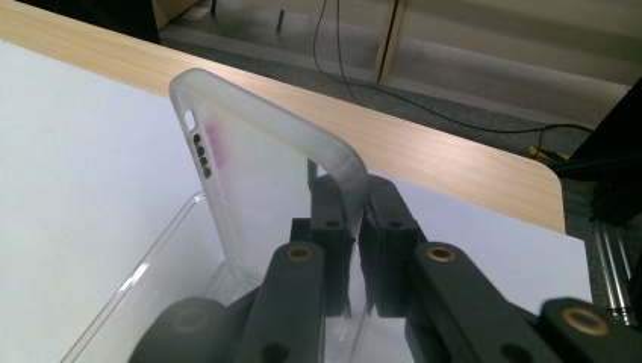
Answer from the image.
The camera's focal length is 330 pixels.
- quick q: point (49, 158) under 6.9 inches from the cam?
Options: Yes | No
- No
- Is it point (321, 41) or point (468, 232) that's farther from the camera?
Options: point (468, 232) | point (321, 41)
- point (321, 41)
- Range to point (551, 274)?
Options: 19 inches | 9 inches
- 9 inches
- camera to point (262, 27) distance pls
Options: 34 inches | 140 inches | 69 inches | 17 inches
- 69 inches
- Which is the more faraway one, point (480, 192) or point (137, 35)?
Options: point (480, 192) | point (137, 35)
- point (137, 35)
